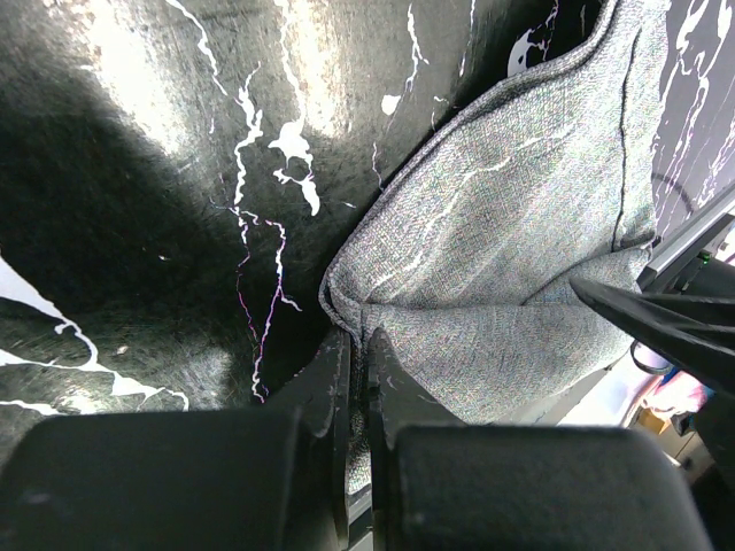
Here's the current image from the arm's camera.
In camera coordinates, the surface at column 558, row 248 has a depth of 9 in.
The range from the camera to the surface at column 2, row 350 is 3 in.
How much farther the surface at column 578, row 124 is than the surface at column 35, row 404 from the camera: 3 in.
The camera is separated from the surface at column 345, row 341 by 5 in.
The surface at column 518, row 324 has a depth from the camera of 8 in.
